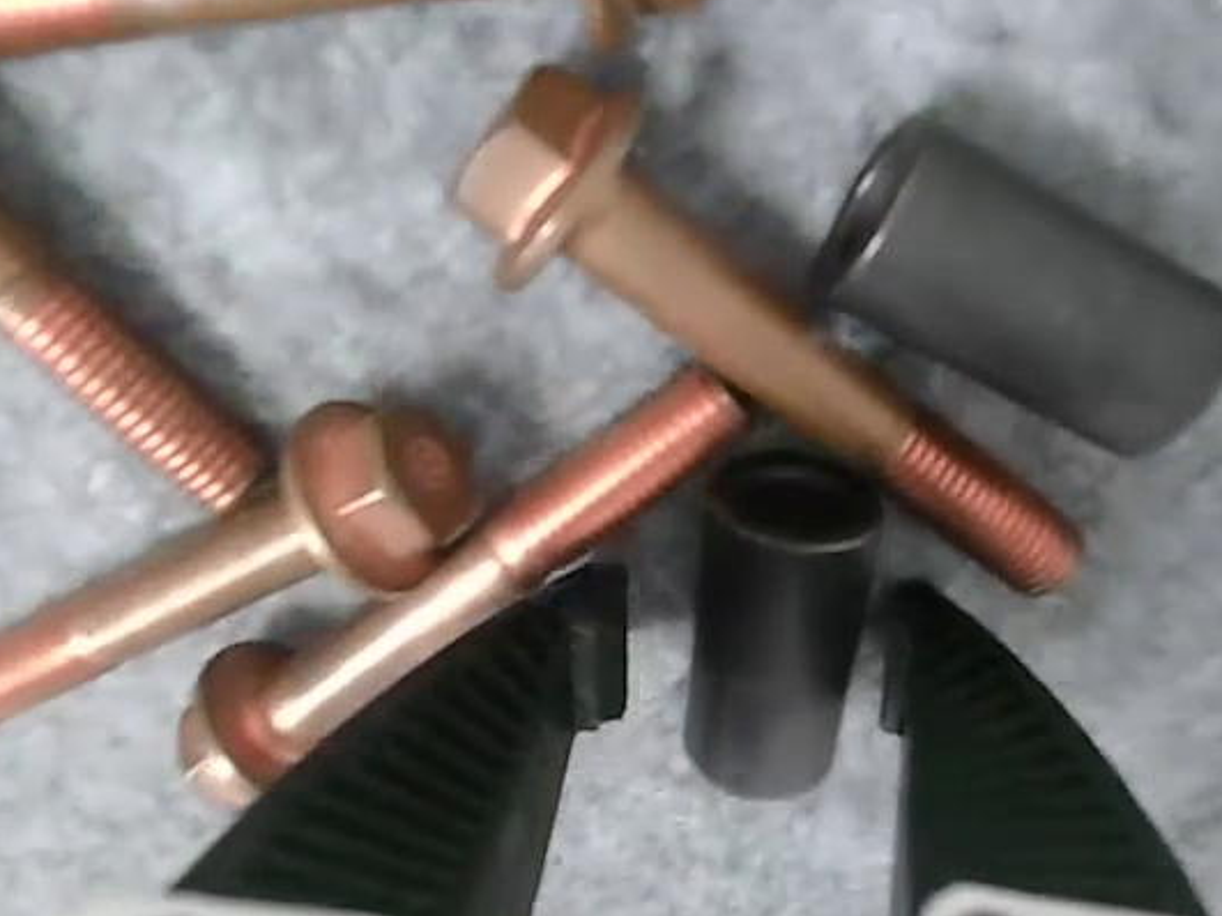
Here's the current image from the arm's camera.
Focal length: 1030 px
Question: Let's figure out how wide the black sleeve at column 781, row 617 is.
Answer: Roughly 0.017 m.

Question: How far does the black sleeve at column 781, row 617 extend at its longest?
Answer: close to 0.038 m

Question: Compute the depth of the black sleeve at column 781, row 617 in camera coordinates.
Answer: The depth is 0.101 m.

